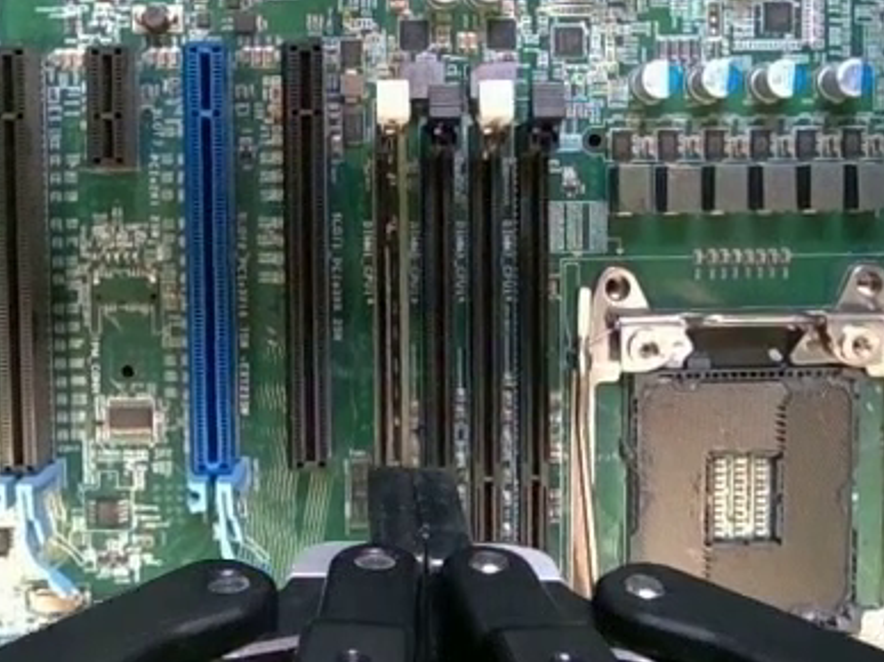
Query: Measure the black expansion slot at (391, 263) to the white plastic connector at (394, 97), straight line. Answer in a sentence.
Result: I get 3.6 cm.
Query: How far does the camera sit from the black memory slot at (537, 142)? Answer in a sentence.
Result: It's about 18.2 cm away.
